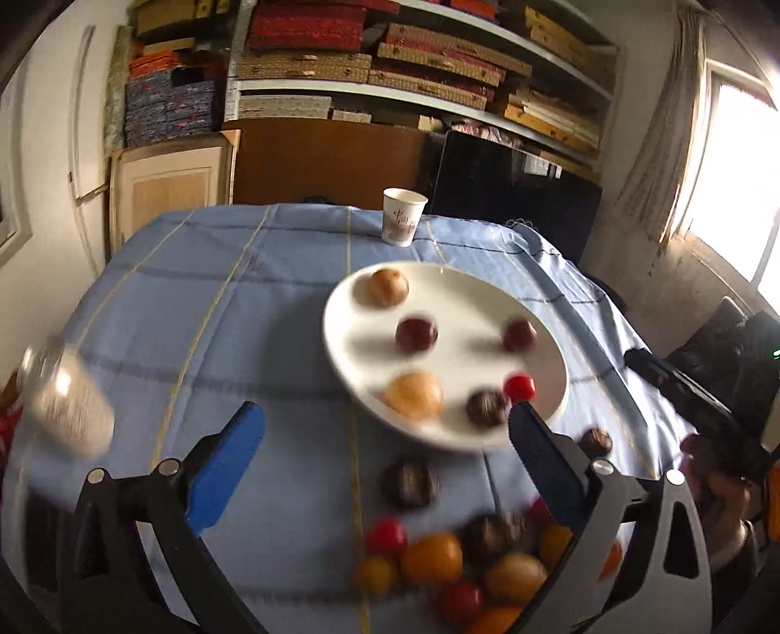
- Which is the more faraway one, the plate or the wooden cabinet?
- The wooden cabinet lies farther out.
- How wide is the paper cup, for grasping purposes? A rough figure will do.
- Approximately 6 centimeters.
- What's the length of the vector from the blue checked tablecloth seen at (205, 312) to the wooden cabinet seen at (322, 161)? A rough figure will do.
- About 104 centimeters.
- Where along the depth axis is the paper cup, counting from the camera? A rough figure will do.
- That's 46 centimeters.
